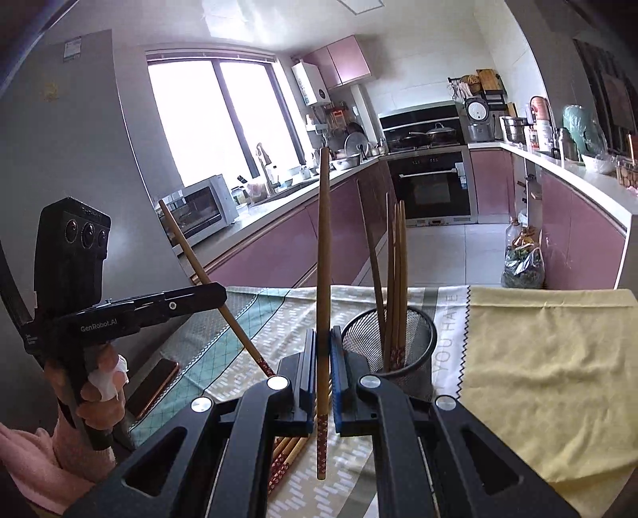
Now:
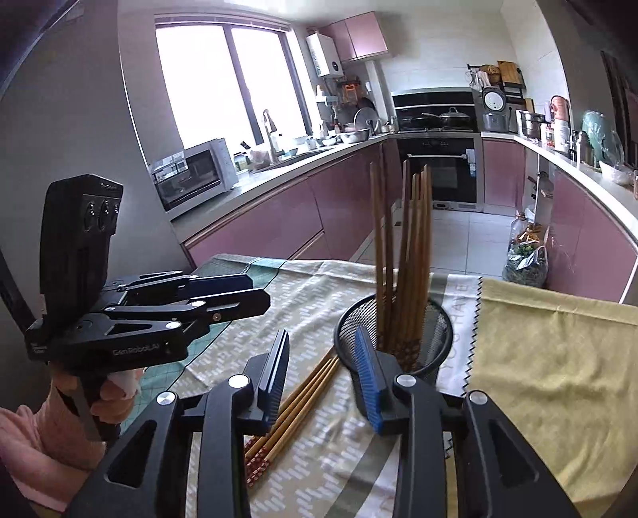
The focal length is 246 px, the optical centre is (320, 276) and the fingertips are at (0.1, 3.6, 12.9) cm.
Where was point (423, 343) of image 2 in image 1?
[414, 348]
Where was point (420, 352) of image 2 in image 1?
[407, 357]
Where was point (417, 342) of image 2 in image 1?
[404, 348]
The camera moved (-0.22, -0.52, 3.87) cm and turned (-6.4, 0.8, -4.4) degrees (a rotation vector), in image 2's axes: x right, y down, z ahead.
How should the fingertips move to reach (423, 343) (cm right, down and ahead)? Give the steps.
Same point in image 1: (414, 348)
Lens distortion: small
Without the rotation = (414, 348) rotated by (6.4, -0.8, 4.4) degrees = (403, 325)
Parallax in x = 403 - 423 = -20 px
Pixels from centre = 403 - 320 = 83 px
Depth = (focal length · move right - pixels from centre · move ahead) / parallax = (246 · (-0.22) - 83 · 3.87) / (-20) = (-54.12 - 321.21) / (-20) = -375.33 / (-20) = 18.8 cm
Right of the camera ≈ 8.7 cm
Down from the camera ≈ 5.6 cm
From the fingertips = (right, down, depth) - fingertips = (8.7, 5.6, 18.8) - (0.1, 3.6, 12.9) = (8.6, 2.0, 5.9) cm
Would the fingertips close on that exact spot? no
